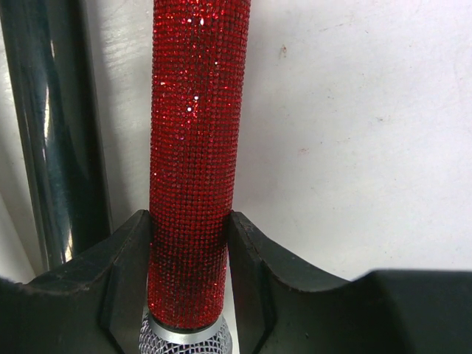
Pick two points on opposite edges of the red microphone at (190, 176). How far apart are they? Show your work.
Physical span ≈ 3.5 cm
Edges: (150, 174), (235, 179)
Span in the image = √((235 − 150)² + (179 − 174)²) = 85 px
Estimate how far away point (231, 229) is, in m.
0.126
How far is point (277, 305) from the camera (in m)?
0.063
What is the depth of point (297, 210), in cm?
18.5
